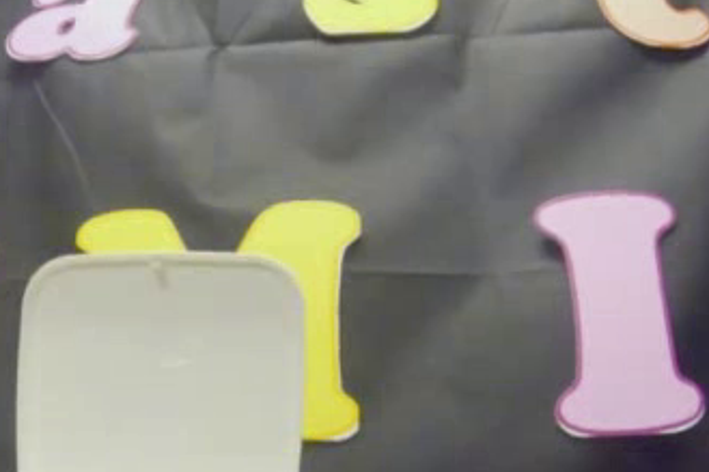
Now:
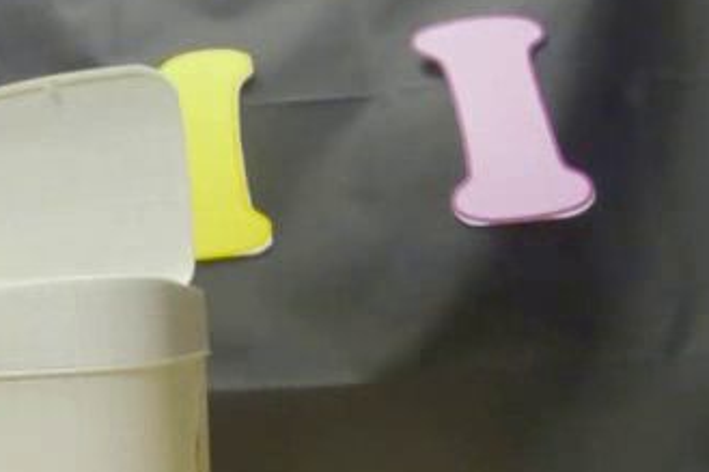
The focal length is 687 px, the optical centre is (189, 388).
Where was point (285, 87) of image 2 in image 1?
[393, 254]
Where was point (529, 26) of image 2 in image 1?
[659, 208]
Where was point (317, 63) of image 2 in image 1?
[430, 228]
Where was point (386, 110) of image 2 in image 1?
[498, 293]
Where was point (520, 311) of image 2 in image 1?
out of view
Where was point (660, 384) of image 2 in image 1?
out of view
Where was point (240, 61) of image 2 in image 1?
[348, 218]
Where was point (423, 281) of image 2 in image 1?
out of view
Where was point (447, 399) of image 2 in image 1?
out of view
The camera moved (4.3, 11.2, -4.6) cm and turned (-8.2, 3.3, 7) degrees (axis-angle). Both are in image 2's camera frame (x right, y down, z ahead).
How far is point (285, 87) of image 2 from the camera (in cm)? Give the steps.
Match in image 1: (393, 254)
Lens distortion: too large to triangulate
Depth by eye ~ 75.6 cm
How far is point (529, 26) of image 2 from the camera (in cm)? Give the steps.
Match in image 1: (659, 208)
Lens distortion: too large to triangulate
Depth by eye ~ 63.8 cm
